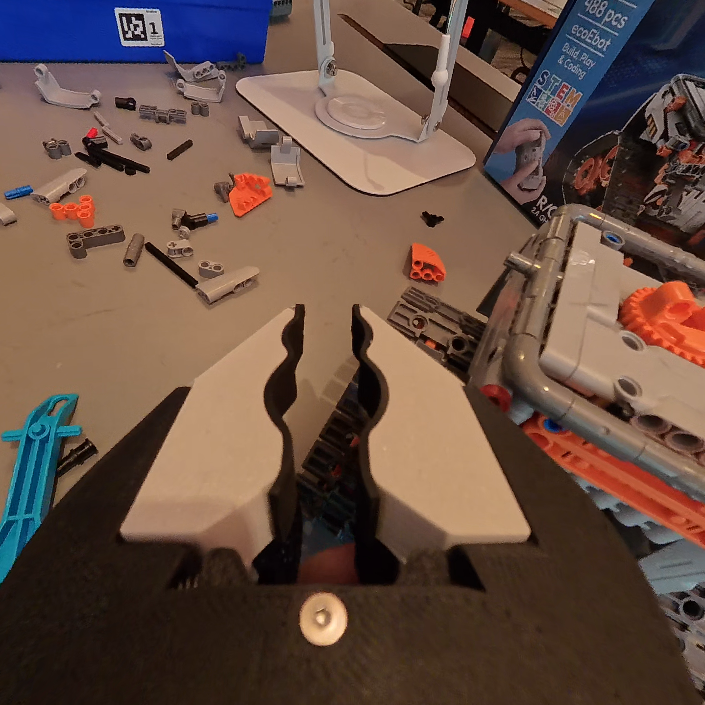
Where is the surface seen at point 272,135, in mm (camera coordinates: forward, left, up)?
(325, 69, 184)

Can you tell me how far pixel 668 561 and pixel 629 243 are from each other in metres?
0.100

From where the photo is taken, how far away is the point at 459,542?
6.4cm

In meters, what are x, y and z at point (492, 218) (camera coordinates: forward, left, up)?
(0.353, -0.120, 0.119)

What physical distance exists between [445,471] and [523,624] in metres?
0.027

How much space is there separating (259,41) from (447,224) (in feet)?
1.014

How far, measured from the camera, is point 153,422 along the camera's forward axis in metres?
0.081

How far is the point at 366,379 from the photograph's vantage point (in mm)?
105

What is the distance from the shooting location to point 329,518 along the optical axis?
0.492ft

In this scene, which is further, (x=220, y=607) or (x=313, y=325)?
(x=313, y=325)

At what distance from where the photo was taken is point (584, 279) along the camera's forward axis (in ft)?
0.391

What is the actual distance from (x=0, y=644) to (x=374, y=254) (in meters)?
0.271

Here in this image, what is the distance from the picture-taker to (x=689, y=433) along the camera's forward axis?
0.094 metres

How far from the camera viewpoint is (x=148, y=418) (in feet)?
0.270

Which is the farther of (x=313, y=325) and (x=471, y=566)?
(x=313, y=325)

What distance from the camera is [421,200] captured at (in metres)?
0.347

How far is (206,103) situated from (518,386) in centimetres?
38.8

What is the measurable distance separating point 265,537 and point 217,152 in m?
0.336

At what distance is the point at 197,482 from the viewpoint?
0.069 meters

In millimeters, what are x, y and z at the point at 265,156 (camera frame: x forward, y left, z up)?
(334, 77, 171)
